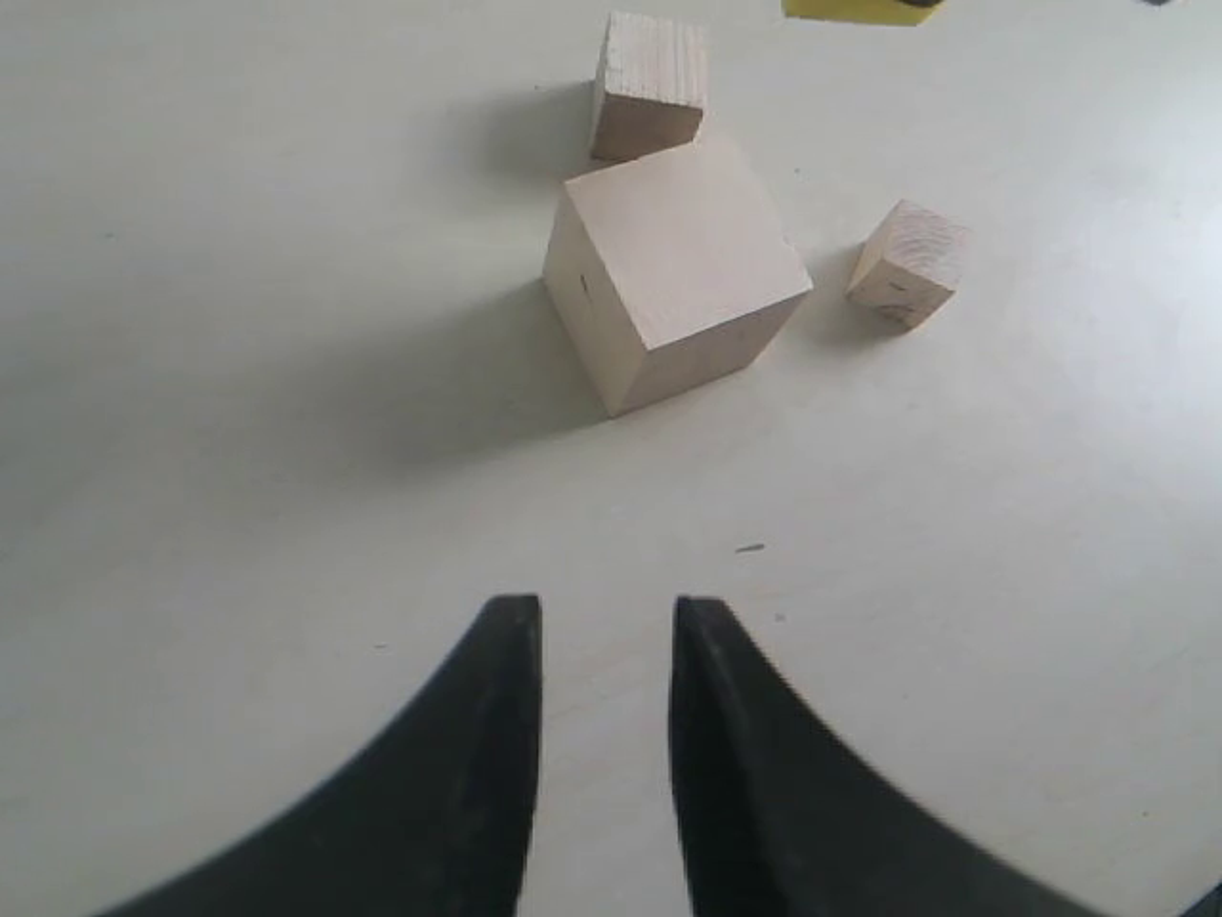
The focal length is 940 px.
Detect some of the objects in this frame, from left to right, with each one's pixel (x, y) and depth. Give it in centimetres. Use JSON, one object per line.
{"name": "small wooden block", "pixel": [652, 79], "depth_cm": 44.4}
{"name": "large wooden block", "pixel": [671, 272], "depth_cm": 37.3}
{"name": "small wooden block", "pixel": [911, 264], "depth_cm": 44.1}

